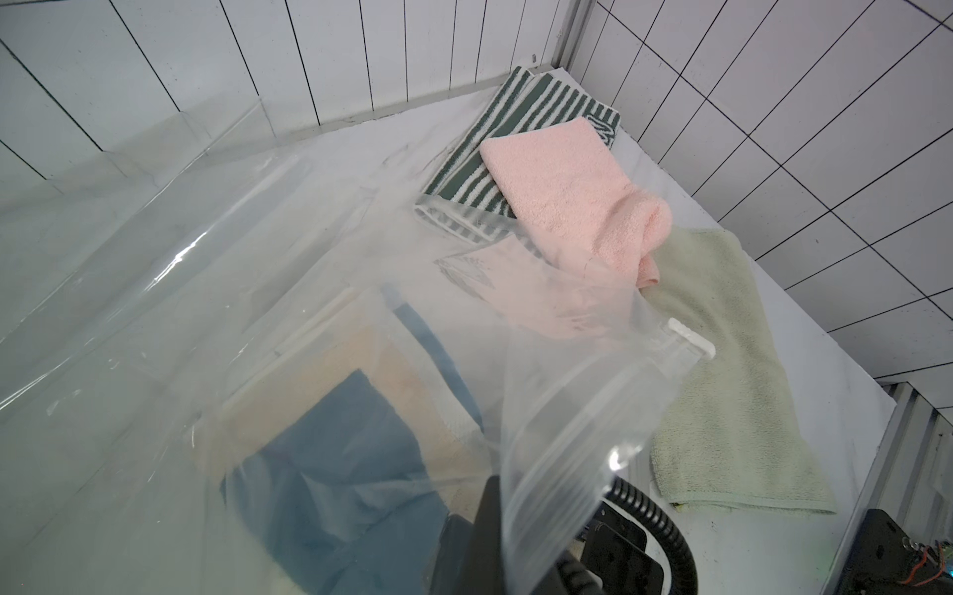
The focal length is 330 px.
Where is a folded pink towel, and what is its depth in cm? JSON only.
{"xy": [567, 197], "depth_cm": 41.8}
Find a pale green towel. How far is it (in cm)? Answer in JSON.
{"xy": [733, 385], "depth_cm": 37.4}
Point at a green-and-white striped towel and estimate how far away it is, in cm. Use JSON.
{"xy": [465, 169], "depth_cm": 41.9}
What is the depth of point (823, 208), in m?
0.430
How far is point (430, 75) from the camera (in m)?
0.476
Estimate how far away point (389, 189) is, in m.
0.401
